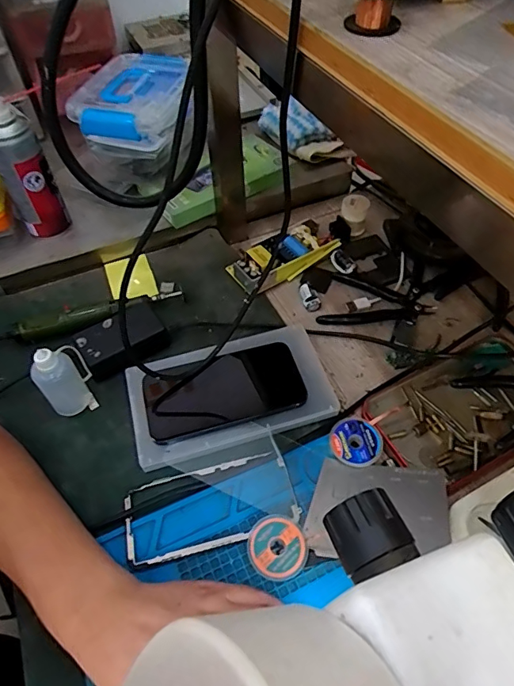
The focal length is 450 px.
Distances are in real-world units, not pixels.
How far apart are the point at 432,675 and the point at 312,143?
2.101 ft

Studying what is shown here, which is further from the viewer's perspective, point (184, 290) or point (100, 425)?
point (184, 290)

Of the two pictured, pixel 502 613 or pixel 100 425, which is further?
pixel 100 425

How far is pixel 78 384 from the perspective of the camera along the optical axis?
0.44 metres

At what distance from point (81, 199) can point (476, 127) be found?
529mm

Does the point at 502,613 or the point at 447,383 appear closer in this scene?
the point at 502,613

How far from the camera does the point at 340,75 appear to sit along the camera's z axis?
241 millimetres

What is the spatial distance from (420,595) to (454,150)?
0.17m

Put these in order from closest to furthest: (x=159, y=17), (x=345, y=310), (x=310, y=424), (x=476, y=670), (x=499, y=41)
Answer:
1. (x=476, y=670)
2. (x=499, y=41)
3. (x=310, y=424)
4. (x=345, y=310)
5. (x=159, y=17)

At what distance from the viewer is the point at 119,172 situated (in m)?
0.58

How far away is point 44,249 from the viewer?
0.54 metres

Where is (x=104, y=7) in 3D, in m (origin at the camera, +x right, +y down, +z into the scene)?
(-0.213, -0.466, 0.617)

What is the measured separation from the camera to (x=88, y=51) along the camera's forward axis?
25.77 inches

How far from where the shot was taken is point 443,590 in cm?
13.4

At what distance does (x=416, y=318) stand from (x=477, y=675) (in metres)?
0.41

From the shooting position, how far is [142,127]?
1.668ft

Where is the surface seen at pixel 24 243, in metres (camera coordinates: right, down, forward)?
(-0.283, -0.121, 0.546)

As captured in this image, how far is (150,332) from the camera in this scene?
1.514 ft

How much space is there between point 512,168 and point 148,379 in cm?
34.5

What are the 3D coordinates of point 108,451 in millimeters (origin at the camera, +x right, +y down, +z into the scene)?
(-135, 98, 413)

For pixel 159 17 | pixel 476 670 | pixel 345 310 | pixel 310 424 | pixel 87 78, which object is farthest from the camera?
pixel 159 17

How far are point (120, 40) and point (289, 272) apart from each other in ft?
1.61

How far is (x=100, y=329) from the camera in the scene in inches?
18.32
